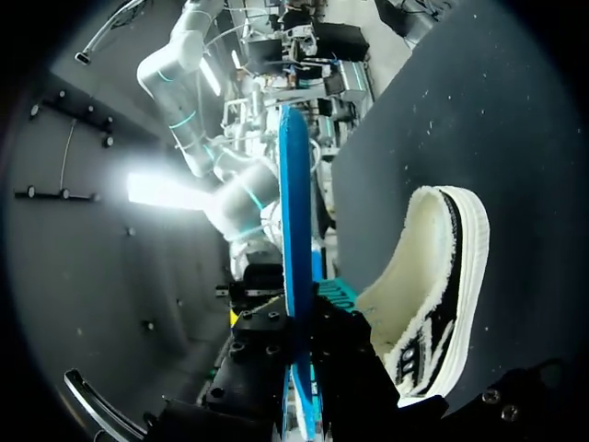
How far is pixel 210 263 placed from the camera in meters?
4.569

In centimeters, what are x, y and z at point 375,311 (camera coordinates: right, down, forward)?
(7.2, 8.2, 16.6)

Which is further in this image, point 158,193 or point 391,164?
point 158,193

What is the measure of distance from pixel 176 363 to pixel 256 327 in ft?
14.060

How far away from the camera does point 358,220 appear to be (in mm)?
457

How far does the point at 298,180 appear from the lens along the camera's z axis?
0.072 m

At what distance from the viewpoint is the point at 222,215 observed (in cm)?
34.5

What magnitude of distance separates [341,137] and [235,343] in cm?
309.4

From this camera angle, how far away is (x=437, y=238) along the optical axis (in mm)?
141

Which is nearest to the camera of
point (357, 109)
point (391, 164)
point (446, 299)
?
point (446, 299)

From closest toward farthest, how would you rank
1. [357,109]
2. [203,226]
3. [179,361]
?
[357,109] < [179,361] < [203,226]

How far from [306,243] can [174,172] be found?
3838 mm

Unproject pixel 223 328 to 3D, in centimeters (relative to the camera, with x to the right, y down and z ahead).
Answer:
(-204.4, 270.6, 438.2)

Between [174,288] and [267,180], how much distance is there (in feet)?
12.343

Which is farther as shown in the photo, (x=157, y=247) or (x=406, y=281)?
(x=157, y=247)

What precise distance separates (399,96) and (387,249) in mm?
245

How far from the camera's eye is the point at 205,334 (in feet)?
12.247

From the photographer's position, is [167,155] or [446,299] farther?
[167,155]

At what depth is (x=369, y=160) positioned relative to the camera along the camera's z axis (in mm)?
348

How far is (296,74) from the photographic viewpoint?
70.60 inches

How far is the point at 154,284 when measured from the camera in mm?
2463

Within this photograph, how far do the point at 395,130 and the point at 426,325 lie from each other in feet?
0.833

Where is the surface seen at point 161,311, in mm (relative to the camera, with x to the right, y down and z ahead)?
(-2424, 1491, 2524)
